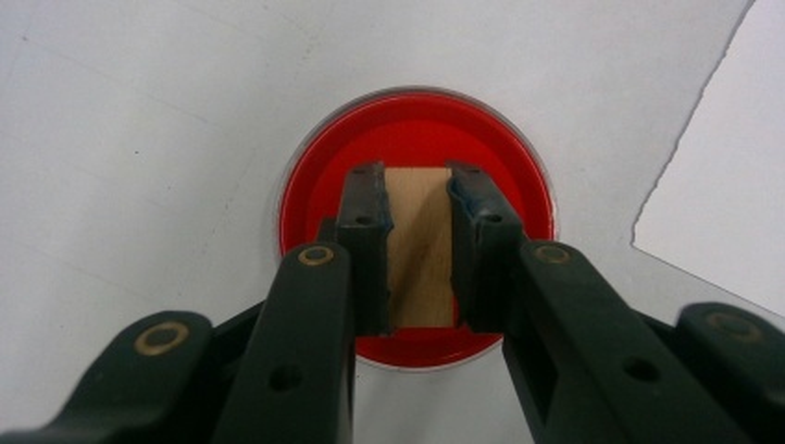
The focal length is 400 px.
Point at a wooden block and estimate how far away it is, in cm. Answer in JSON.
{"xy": [421, 250], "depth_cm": 9.2}
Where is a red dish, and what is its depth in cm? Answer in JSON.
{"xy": [417, 139], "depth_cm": 11.0}
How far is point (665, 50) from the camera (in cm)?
12.0
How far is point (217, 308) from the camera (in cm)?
12.6
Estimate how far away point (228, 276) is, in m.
0.125
